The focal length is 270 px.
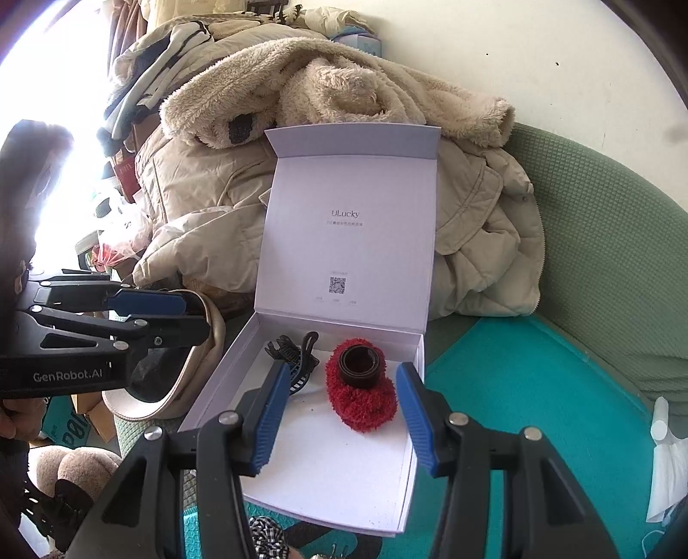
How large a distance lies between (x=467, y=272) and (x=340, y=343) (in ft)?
0.684

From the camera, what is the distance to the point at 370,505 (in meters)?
0.196

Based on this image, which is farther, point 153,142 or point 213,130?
point 153,142

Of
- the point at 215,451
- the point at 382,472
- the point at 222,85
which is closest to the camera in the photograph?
the point at 215,451

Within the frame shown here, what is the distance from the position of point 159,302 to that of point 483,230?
0.442 metres

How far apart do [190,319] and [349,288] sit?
0.209m

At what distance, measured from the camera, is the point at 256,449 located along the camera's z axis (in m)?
0.068

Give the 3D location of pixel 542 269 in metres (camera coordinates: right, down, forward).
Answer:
(0.361, -0.051, 0.375)

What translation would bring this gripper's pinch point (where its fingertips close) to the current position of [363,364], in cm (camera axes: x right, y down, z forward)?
(2.2, 3.4, 14.4)

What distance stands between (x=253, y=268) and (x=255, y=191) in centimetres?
11.6

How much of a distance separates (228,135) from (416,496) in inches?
21.01

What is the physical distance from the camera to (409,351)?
323 mm

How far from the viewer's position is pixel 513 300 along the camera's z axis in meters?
0.362

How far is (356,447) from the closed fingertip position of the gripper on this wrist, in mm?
173

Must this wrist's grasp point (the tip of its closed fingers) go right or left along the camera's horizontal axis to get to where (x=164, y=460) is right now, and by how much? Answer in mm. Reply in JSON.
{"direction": "left", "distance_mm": 52}

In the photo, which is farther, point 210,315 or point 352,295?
point 210,315

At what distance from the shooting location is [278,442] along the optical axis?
10.02 inches

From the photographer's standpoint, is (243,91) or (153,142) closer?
(243,91)

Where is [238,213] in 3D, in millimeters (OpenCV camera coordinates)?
(-146, -119, 340)

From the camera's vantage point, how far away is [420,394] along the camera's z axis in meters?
0.093

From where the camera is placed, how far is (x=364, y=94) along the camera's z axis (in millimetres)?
259

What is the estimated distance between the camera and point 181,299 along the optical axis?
0.539 feet

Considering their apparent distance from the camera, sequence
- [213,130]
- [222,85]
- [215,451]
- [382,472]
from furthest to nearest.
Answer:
1. [213,130]
2. [222,85]
3. [382,472]
4. [215,451]

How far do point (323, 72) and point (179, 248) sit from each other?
299 mm

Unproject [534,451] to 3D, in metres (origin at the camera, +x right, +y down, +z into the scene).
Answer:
(0.059, 0.047, 0.055)

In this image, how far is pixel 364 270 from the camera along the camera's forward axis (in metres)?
0.316

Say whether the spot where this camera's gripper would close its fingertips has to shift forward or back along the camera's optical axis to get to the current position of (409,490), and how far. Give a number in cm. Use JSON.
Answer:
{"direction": "forward", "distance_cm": 3.8}
